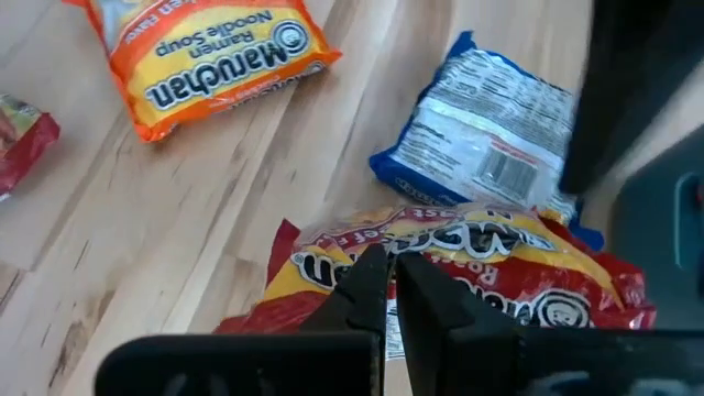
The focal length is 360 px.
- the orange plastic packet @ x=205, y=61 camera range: 0.203 m
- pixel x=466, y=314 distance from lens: 0.064 m
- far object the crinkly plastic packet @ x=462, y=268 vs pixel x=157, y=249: pixel x=157, y=249
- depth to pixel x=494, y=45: 0.264 m
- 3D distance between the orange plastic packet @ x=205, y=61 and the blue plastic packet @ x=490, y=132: 0.169 m
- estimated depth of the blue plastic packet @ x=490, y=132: 0.205 m
